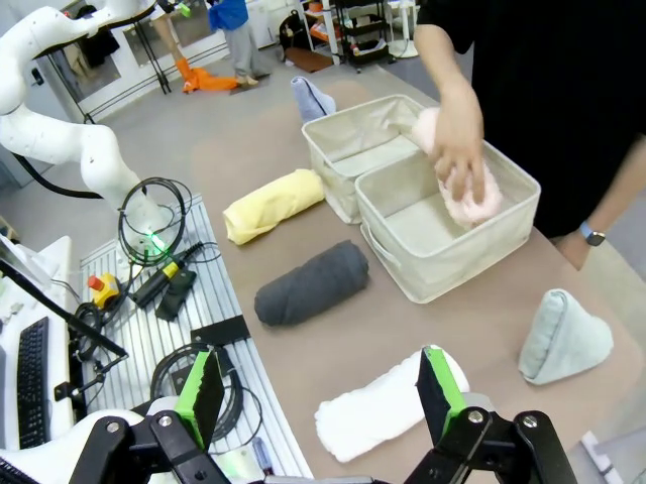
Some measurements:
**Of the two, the white roll seen at (379, 408) and the pink towel seen at (470, 203), which one is farther back? Answer in JSON.**
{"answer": "pink towel"}

**Roughly how far is the white roll seen at (379, 408) from the pink towel seen at (470, 203) in the actual scene in centimetres? Answer in JSON.**
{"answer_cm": 36.9}

**quick check: pixel (301, 221) or pixel (438, 254) closer to cam? Answer in JSON.**
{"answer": "pixel (438, 254)"}

**What is the distance between pixel (179, 45) and pixel (40, 271), measured point to point in centimetres? Answer in JSON.**
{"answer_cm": 347.0}

**How far from the camera would you say pixel (396, 195) is in centimetres? Answer in JSON.**
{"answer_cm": 72.3}

**Estimate how far from the lens pixel (40, 271) is. (Unit: centimetres) Answer in JSON.**
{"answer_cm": 80.6}

